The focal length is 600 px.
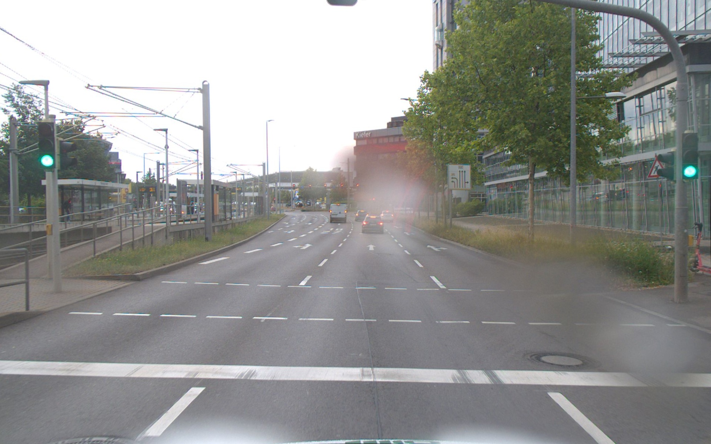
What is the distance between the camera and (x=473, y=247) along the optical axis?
28279 millimetres

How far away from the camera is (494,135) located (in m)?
21.8

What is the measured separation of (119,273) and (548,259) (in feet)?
37.8

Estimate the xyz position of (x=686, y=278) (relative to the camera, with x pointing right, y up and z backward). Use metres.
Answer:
(7.52, -1.32, -13.82)

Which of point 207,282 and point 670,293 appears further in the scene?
point 207,282

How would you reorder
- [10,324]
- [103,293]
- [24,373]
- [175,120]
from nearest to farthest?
[24,373] → [10,324] → [103,293] → [175,120]

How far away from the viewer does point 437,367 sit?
6270 mm

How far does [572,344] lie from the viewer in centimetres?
761

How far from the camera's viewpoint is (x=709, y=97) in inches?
1125

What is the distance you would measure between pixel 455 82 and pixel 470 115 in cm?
129

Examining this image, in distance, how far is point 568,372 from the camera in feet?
20.2

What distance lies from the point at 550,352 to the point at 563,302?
4.54 meters

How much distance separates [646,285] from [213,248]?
16175 mm

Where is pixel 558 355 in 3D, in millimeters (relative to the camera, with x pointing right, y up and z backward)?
(2345, -1543, -7092)

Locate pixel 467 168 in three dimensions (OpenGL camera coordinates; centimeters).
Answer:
(759, 342, -4288)

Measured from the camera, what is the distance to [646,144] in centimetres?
3421

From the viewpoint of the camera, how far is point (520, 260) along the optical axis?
65.9 ft

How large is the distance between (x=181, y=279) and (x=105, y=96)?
17.3 metres

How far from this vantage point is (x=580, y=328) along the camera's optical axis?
8.74 metres

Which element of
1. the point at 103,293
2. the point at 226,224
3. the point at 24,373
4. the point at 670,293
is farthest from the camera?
the point at 226,224

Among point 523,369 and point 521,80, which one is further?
point 521,80

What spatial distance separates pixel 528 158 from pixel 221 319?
52.8 ft

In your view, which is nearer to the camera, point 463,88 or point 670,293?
point 670,293
